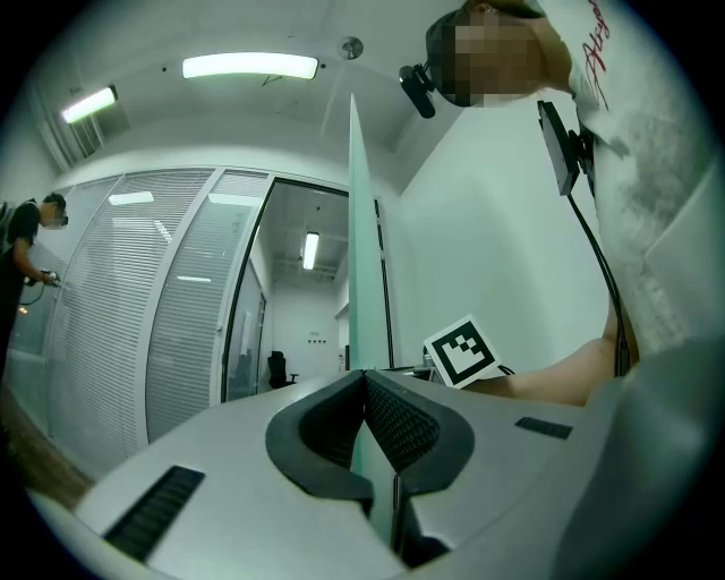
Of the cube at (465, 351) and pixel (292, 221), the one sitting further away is pixel (292, 221).
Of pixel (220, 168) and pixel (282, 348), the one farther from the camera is pixel (282, 348).
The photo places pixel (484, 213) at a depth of 0.72 meters.
